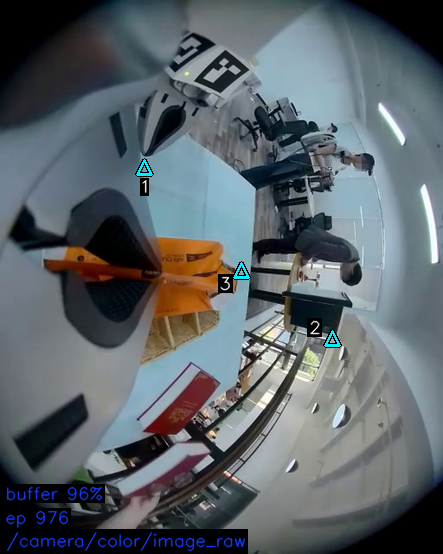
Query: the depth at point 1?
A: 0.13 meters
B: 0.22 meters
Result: B
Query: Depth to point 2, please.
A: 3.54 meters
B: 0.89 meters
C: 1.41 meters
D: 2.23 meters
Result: A
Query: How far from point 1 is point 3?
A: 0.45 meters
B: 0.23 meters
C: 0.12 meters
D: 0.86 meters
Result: A
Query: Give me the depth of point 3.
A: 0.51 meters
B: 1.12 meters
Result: A
